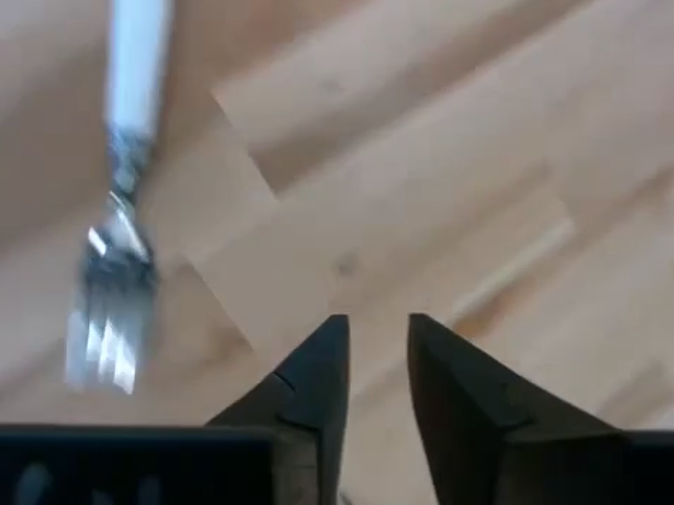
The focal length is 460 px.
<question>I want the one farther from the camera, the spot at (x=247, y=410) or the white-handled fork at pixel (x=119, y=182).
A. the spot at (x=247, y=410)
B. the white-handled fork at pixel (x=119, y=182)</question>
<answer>B</answer>
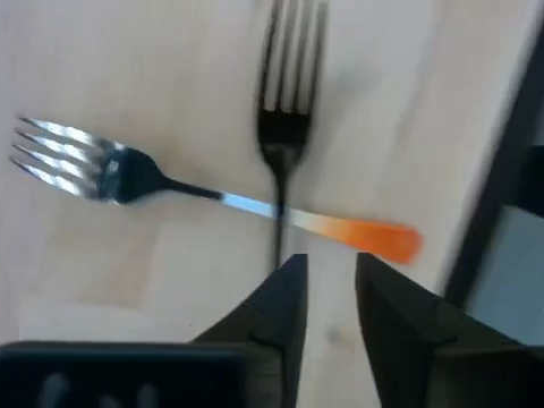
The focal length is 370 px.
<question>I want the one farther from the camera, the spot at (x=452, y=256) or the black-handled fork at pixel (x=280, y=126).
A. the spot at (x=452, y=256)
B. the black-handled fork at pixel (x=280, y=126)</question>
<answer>A</answer>
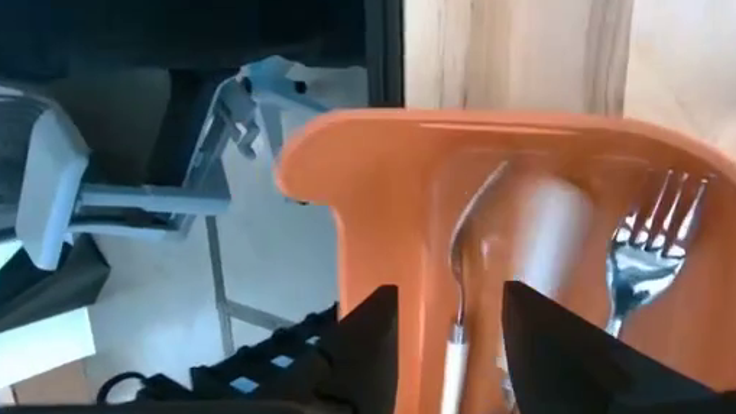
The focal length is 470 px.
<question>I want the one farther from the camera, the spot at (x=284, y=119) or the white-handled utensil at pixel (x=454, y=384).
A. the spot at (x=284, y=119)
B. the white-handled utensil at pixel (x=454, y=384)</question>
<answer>A</answer>
